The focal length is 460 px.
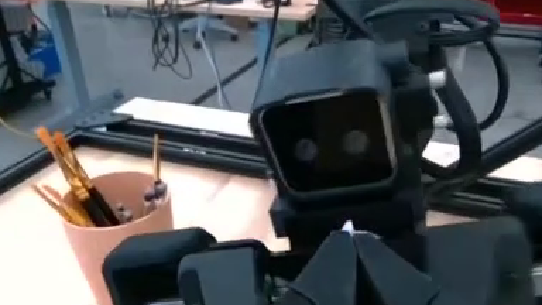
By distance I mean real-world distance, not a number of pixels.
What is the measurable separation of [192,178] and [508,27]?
4407 mm

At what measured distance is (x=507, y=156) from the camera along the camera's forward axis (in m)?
0.478

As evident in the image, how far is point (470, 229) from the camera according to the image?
0.133 m

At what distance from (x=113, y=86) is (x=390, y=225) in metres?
3.376

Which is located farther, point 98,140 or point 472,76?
point 472,76

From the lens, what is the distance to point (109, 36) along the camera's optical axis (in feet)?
14.571

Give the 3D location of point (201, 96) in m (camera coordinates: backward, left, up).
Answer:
(-3.157, 0.461, 0.371)

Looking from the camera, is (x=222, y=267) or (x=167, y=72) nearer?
(x=222, y=267)

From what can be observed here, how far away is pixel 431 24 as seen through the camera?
8.05 inches

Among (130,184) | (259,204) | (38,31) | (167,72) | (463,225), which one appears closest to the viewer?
(463,225)

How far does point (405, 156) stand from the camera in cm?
15.1

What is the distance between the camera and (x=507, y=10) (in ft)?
13.493

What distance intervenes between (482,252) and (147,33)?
15.596ft

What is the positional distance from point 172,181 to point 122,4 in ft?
5.657

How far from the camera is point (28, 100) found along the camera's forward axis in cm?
308.6

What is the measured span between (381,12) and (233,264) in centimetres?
12.5

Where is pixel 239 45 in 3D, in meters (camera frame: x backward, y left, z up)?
(-4.184, 0.272, 0.947)

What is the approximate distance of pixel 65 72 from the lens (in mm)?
2880

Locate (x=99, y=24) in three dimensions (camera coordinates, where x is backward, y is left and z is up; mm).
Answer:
(-4781, 1694, 1266)

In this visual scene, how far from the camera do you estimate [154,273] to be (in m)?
0.173

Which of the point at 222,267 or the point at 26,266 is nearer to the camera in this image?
the point at 222,267

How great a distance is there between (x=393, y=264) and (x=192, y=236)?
10.4cm

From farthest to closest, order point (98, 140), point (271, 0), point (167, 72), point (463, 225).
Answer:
point (167, 72) > point (271, 0) > point (98, 140) > point (463, 225)
